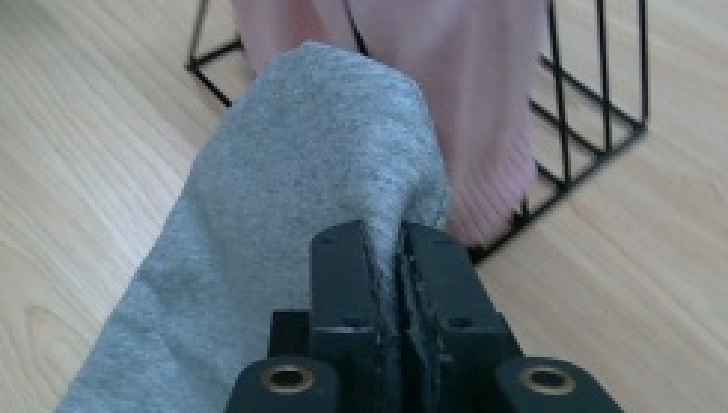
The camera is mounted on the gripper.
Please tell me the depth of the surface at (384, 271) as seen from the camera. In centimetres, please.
10.2 centimetres
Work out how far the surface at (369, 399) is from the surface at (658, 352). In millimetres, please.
235 millimetres
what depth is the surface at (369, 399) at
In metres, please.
0.077 metres
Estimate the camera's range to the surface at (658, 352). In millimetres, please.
274 millimetres
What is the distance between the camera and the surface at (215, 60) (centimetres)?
36.5 centimetres
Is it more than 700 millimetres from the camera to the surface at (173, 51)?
no
